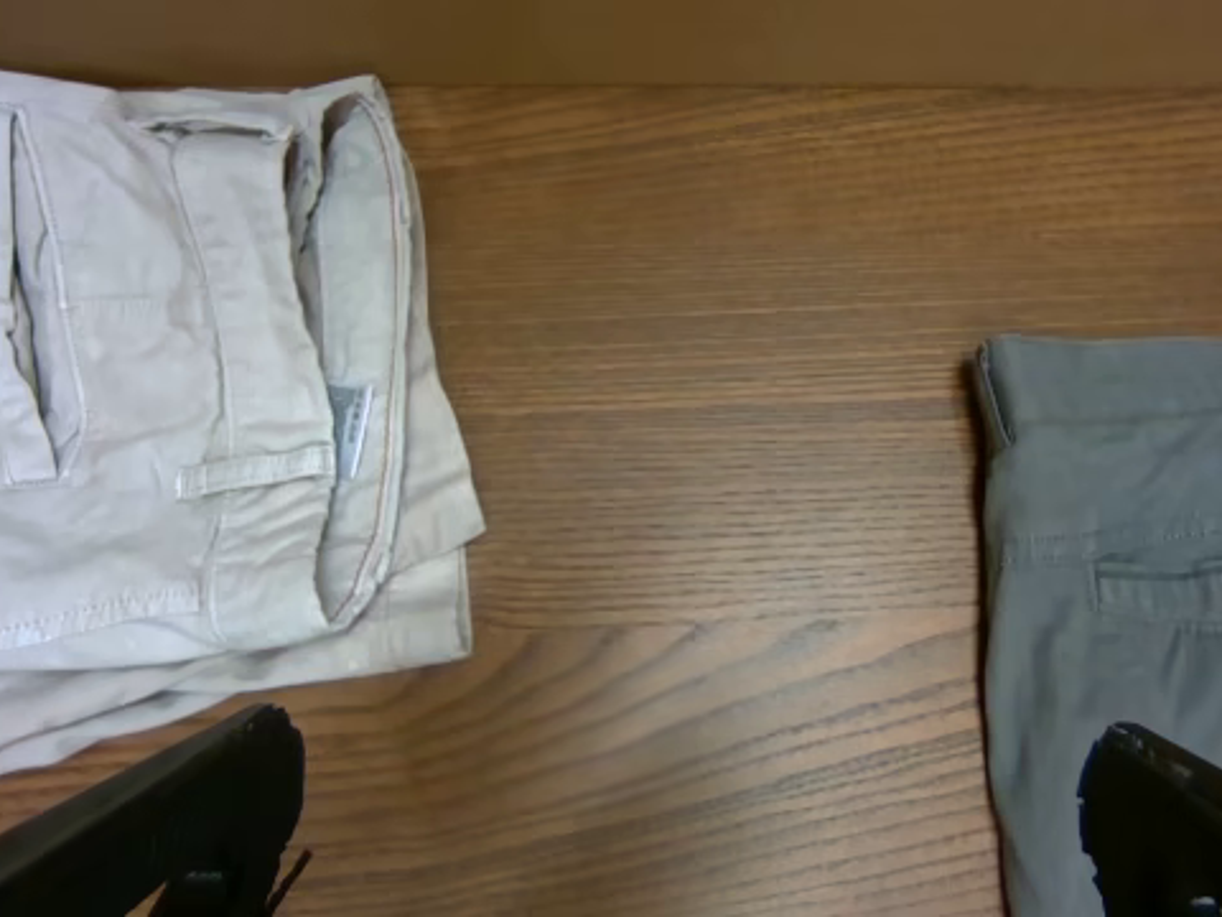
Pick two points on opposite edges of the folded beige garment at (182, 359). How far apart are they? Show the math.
Actual size ~ 24.6 cm
Edges: (182, 90), (182, 717)
Apparent size = 717 - 90 = 627 px
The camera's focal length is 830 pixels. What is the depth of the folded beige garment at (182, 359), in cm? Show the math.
Distance from the camera = focal length * actual size / apparent size = 830 * 24.6 / 627 = 32.6 cm
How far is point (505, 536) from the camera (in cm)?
33.1
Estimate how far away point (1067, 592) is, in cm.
33.9
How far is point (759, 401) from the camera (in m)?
0.35
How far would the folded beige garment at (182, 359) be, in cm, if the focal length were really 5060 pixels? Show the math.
Distance from the camera = focal length * actual size / apparent size = 5060 * 24.6 / 627 = 198.5 cm
